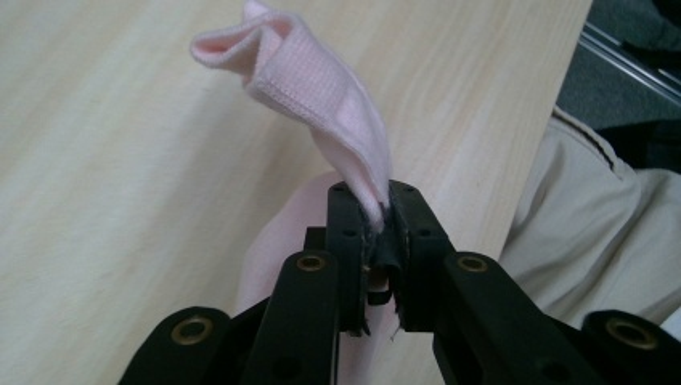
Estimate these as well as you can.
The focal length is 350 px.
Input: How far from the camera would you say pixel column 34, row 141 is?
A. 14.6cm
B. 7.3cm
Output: A
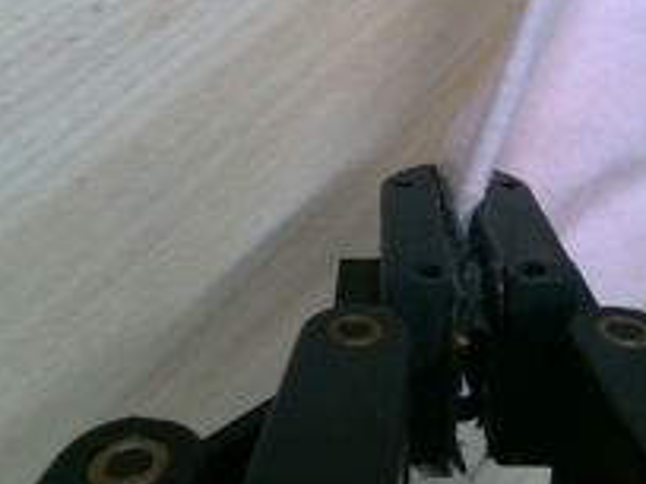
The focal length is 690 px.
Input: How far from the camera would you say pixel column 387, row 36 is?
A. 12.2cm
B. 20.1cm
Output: A
